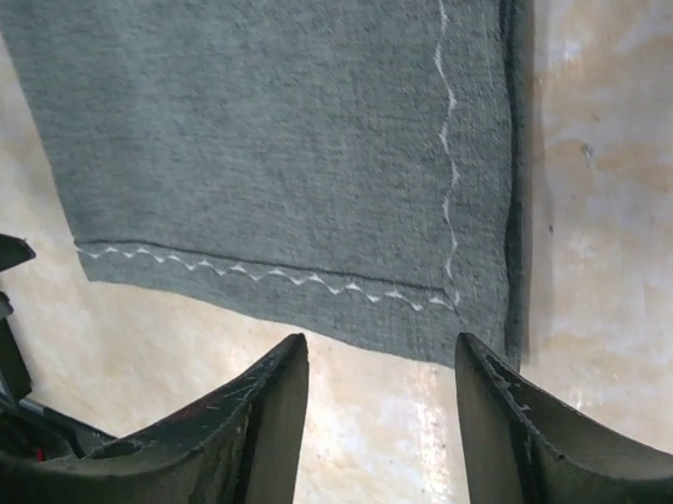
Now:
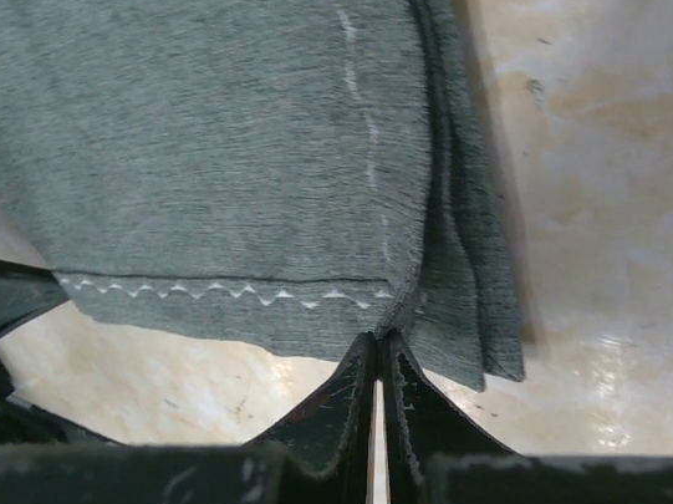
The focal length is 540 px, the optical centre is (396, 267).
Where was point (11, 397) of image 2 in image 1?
[24, 400]
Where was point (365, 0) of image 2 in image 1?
[471, 83]
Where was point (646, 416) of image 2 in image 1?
[651, 409]
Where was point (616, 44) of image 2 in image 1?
[649, 125]
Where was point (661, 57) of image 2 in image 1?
out of view
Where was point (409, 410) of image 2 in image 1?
on the gripper
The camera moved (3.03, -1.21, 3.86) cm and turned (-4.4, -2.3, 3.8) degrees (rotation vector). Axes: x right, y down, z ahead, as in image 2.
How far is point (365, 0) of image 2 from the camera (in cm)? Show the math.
In image 1: (471, 83)
Lens distortion: small
With the camera's turn undone = (471, 83) rotated by (4.4, 2.3, -3.8) degrees = (482, 29)
Disparity in x = 482 - 365 = 117 px
Pixels from centre = 482 - 396 = 86 px
Depth = (focal length · move right - pixels from centre · move ahead) / disparity = (540 · 3.03 - 86 · 3.86) / 117 = (1636.2 - 331.96) / 117 = 1304.24 / 117 = 11.1 cm
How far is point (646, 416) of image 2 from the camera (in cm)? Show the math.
In image 1: (651, 409)
Lens distortion: small
With the camera's turn undone = (651, 409) rotated by (4.4, 2.3, -3.8) degrees = (681, 350)
Disparity in y = 350 - 416 = -66 px
Pixels from centre = 350 - 267 = 83 px
Depth = (focal length · move down - pixels from centre · move ahead) / disparity = (540 · (-1.21) - 83 · 3.86) / (-66) = (-653.4 - 320.38) / (-66) = -973.78 / (-66) = 14.8 cm
